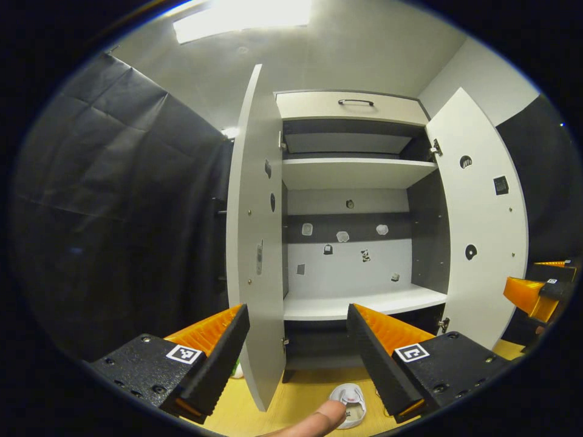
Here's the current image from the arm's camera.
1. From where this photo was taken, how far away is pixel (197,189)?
Somewhere near 864 millimeters.
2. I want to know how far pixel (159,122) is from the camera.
Estimated at 584 millimeters.
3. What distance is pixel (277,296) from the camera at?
About 351 millimeters.
